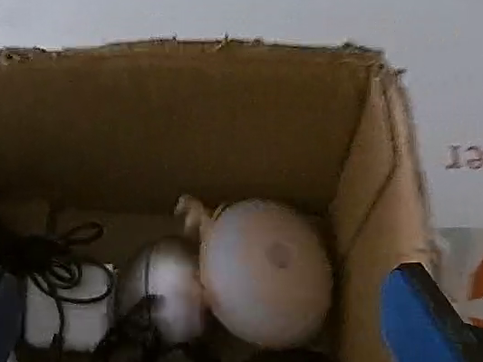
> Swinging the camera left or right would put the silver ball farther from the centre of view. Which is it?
Right.
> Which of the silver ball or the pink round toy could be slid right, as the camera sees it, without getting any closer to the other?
The pink round toy.
